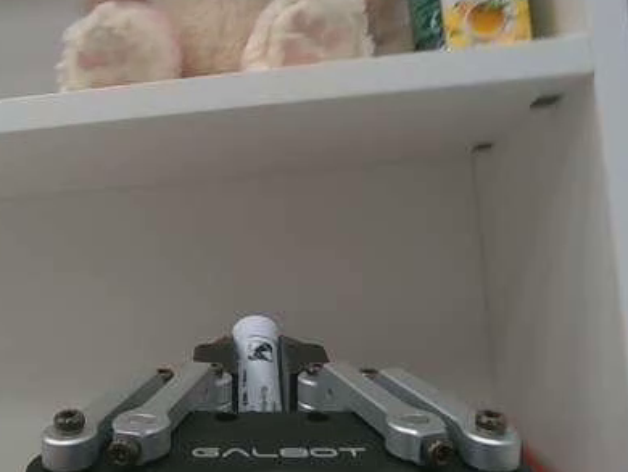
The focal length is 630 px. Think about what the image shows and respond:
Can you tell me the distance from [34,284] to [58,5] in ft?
0.848

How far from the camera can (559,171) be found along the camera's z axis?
35.5 cm

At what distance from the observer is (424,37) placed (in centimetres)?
39.6

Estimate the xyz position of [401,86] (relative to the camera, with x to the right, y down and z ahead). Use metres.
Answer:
(0.040, -0.071, 0.302)

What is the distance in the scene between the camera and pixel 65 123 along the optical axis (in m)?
0.304

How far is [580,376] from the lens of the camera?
354mm

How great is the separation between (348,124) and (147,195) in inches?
9.47

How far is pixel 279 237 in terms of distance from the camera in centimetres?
53.9

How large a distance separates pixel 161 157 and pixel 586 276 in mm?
260

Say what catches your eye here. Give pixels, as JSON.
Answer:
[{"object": "small white tube", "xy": [258, 361]}]

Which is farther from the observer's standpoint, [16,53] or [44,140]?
[16,53]

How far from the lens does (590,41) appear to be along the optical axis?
302mm

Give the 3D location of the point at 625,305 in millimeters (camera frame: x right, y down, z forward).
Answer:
(136, 30, 299)

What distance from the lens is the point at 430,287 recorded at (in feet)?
1.764

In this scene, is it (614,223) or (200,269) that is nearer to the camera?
(614,223)

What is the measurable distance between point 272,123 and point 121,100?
8.4 cm

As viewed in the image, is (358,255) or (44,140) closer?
(44,140)

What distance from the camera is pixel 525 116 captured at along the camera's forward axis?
38.7 cm
